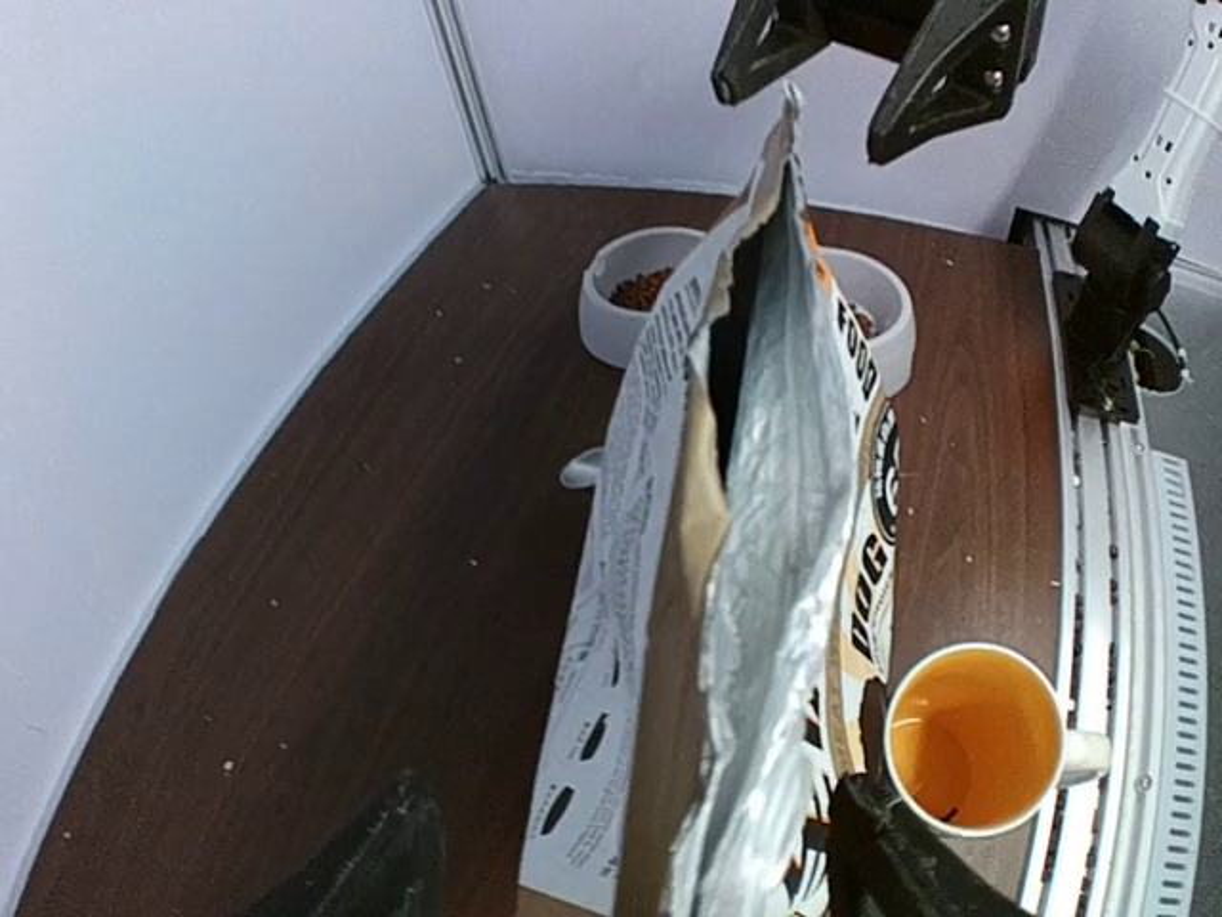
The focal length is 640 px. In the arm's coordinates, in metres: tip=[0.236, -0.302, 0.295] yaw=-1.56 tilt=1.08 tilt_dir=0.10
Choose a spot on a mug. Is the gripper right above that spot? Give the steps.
Mug: at (974, 734)
Where the gripper would land: (633, 811)
Gap right in the picture ≈ 0.154 m
Gap up in the picture ≈ 0.058 m
Picture right, in the arm's axes = (cos(yaw), sin(yaw)) = (cos(-1.56), sin(-1.56)) = (0.011, -1.000)
Picture up, in the arm's axes = (-sin(yaw), cos(yaw)) = (1.000, 0.011)
Move = gap right * picture right + gap up * picture up = 0.154 * (0.011, -1.000) + 0.058 * (1.000, 0.011) = (0.060, -0.153) m
Goal = tip + move = (0.236, -0.302) + (0.060, -0.153) = (0.296, -0.455) m
Distance to move = sqrt(0.060^2 + (-0.153)^2) = 0.164 m
Lined up (within 0.02 m)? 0.164 >= 0.02, so no
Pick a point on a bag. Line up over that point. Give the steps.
Bag: at (745, 575)
Where the gripper would land: (633, 811)
Gap right in the picture ≈ 0.020 m
Gap up in the picture ≈ 0.028 m
Picture right, in the arm's axes = (cos(yaw), sin(yaw)) = (cos(-1.56), sin(-1.56)) = (0.011, -1.000)
Picture up, in the arm's axes = (-sin(yaw), cos(yaw)) = (1.000, 0.011)
Move = gap right * picture right + gap up * picture up = 0.020 * (0.011, -1.000) + 0.028 * (1.000, 0.011) = (0.028, -0.020) m
Goal = tip + move = (0.236, -0.302) + (0.028, -0.020) = (0.264, -0.322) m
Distance to move = sqrt(0.028^2 + (-0.020)^2) = 0.034 m
Lined up to begin with (within 0.02 m)? 0.034 >= 0.02, so no
